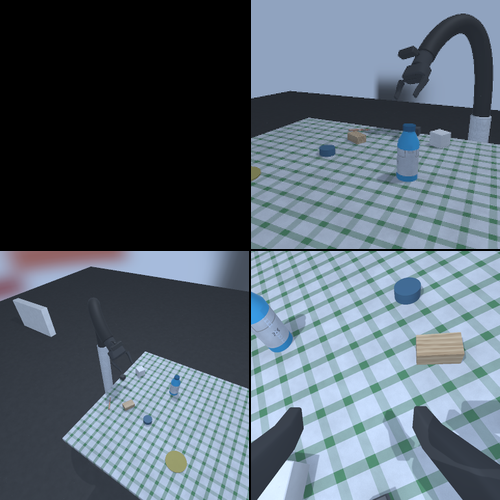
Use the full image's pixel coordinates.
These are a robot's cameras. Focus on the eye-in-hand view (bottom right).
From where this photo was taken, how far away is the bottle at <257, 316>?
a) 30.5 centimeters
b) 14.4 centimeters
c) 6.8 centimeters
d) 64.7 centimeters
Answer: a
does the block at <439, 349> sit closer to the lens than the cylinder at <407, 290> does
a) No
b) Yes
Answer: b
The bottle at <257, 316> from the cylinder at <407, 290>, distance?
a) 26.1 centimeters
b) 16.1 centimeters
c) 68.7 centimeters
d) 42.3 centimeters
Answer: a
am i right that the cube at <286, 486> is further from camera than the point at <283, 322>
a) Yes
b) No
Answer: b
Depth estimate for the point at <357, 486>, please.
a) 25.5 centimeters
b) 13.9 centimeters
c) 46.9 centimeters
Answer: a
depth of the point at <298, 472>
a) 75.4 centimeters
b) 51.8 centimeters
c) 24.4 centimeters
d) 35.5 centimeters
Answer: c
